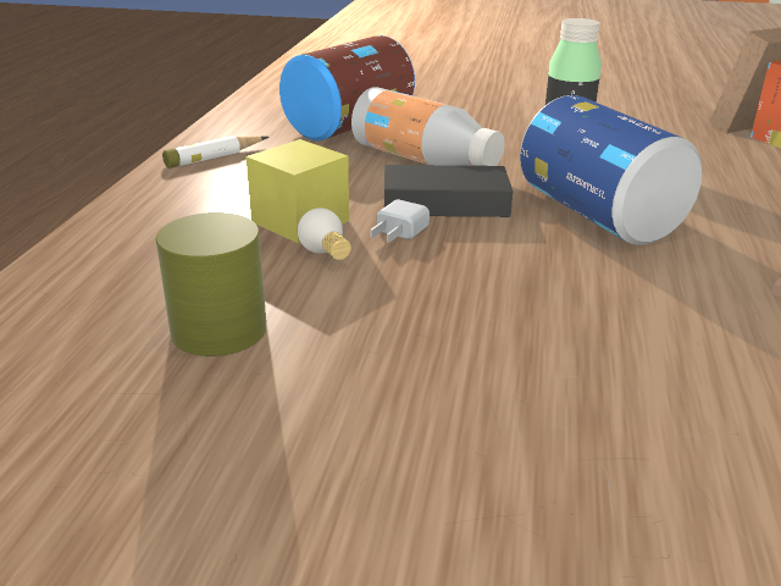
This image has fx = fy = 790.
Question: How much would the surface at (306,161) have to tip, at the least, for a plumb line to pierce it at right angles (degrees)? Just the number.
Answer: 0

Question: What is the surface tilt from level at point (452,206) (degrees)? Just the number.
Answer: 90

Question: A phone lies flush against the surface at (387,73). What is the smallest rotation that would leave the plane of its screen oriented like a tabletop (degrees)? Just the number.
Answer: 67

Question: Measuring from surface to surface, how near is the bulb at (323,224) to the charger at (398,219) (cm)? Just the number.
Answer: 1.9

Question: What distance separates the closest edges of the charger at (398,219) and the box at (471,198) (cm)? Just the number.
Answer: 0.5

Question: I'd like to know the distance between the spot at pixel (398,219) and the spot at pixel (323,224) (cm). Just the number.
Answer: 5.7

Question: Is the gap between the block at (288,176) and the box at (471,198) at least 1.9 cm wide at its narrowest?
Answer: Yes.

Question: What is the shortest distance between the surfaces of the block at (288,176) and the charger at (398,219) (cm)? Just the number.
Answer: 2.5

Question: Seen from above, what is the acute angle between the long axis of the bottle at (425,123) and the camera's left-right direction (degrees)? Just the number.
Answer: 41

